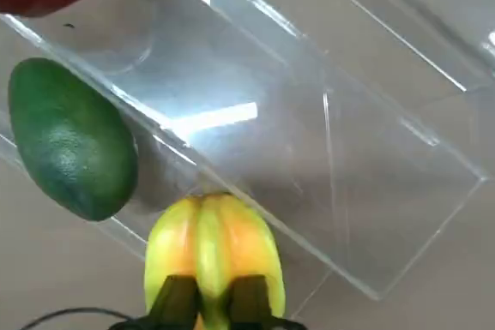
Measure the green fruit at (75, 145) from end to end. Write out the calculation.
Real size ≈ 8.0 cm
Edges: (9, 95), (133, 189)
Size in the image = √((133 − 9)² + (189 − 95)²) = 156 px
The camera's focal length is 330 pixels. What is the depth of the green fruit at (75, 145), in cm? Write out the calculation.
Distance from the camera = focal length × real size / size in the image = 330 × 8.0 / 156 = 16.9 cm
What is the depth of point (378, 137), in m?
0.241
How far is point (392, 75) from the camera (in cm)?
23.6
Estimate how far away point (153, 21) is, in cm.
23.4
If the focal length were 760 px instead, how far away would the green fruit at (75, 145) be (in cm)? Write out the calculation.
Distance from the camera = focal length × real size / size in the image = 760 × 8.0 / 156 = 39.0 cm
